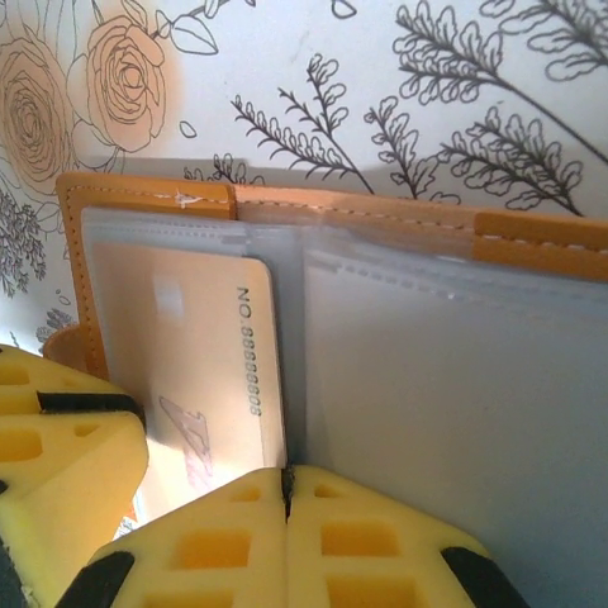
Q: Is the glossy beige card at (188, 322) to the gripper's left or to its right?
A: left
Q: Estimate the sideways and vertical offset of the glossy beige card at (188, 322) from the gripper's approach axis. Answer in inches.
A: left 0.8, up 1.1
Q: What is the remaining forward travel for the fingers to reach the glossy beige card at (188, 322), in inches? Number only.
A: 0.7
